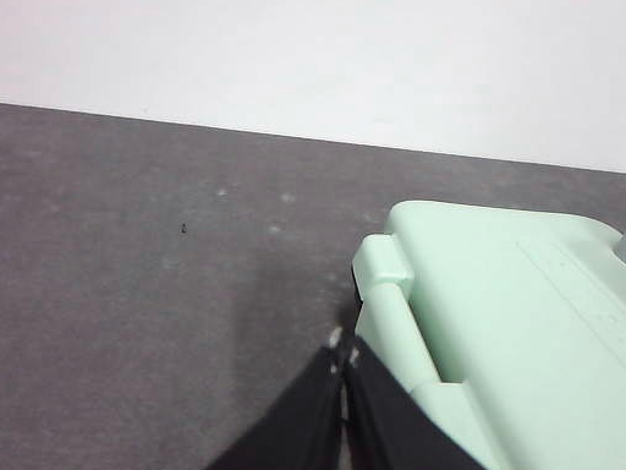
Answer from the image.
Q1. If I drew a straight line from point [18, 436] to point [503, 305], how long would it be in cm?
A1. 23.7 cm

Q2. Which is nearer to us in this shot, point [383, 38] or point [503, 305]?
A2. point [503, 305]

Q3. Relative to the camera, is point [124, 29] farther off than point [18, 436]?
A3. yep

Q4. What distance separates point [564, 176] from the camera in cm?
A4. 74.0 cm

